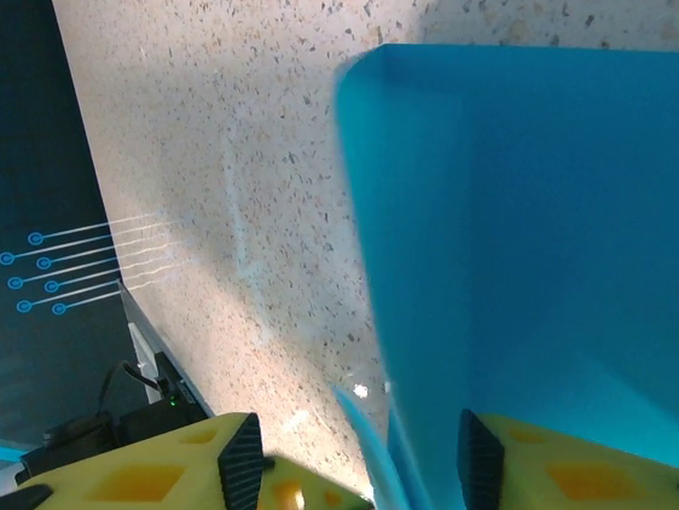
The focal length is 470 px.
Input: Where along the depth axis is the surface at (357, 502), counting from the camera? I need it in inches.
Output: 6.2 inches.
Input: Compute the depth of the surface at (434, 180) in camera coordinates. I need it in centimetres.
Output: Roughly 12.1 centimetres from the viewpoint.
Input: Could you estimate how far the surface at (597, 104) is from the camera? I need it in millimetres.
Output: I'd say 83 millimetres.
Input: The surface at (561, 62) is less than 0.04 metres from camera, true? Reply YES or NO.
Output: NO
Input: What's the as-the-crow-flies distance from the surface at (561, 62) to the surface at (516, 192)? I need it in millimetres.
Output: The distance is about 27 millimetres.
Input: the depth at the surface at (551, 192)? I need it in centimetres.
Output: I'd estimate 9.3 centimetres.
